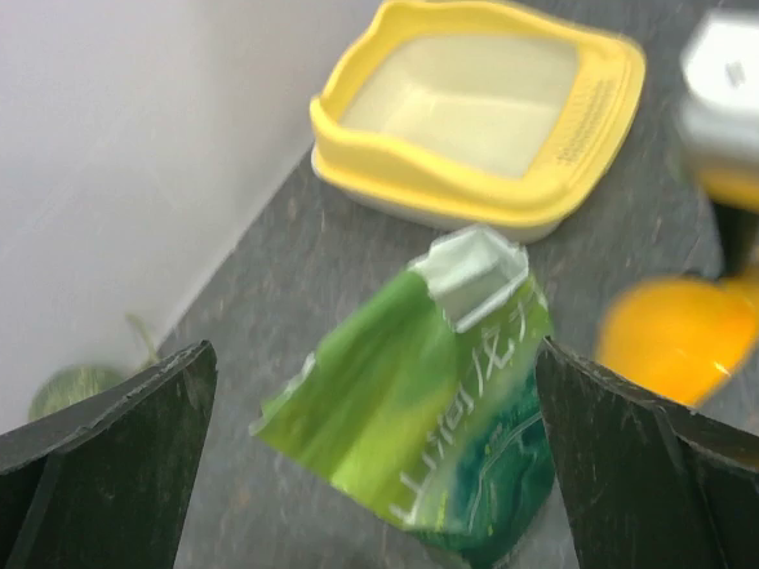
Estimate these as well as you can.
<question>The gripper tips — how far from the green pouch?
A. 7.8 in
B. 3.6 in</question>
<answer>A.</answer>
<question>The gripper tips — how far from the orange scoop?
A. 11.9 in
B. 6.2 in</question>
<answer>B.</answer>
